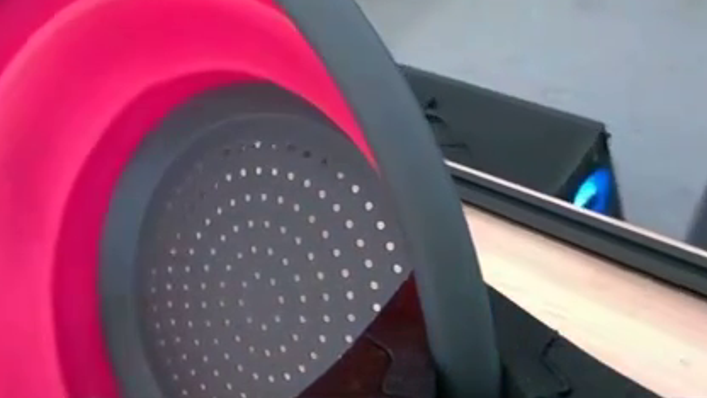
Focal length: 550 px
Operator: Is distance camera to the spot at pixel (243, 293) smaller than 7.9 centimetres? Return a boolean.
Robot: False
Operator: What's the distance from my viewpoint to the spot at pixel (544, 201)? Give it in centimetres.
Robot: 38 centimetres
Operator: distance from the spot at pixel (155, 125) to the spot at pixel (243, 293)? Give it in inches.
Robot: 2 inches
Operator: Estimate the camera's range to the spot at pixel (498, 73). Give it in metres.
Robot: 1.62 metres
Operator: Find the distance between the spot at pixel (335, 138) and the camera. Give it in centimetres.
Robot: 14 centimetres
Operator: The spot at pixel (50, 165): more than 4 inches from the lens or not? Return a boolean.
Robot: True
